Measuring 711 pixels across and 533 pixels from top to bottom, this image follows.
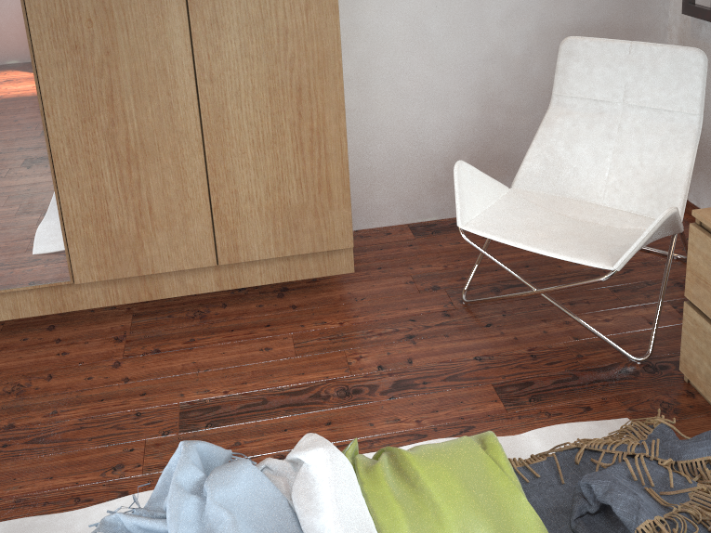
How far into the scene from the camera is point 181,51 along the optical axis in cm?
228

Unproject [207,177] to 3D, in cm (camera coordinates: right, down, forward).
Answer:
(-45, -27, 248)

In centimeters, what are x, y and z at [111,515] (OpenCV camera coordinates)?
(-44, 44, 157)

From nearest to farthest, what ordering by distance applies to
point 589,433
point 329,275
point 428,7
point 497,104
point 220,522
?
point 220,522 < point 589,433 < point 329,275 < point 428,7 < point 497,104

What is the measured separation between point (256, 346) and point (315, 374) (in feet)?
0.81

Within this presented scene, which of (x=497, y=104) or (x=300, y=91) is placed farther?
(x=497, y=104)

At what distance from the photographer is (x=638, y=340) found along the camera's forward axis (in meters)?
2.53

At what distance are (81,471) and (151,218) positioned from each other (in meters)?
0.73

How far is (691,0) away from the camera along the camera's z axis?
291 centimetres

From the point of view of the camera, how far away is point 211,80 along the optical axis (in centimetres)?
234

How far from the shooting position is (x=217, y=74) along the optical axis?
2331mm

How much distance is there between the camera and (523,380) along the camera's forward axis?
94.0 inches

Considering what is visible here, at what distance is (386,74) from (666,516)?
2.02 metres

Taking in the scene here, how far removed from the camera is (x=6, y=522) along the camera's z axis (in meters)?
2.01

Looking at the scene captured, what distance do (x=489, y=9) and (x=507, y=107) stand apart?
0.41m

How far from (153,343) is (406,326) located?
80 centimetres

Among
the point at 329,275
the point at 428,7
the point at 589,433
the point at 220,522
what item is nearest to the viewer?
the point at 220,522

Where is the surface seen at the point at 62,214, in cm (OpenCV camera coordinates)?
(-88, -16, 244)

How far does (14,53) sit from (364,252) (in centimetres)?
146

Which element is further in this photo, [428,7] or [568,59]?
[428,7]

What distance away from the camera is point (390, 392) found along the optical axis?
2.38 m

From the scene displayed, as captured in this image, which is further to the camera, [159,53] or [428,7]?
[428,7]

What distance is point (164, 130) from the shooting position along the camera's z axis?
2.38 metres
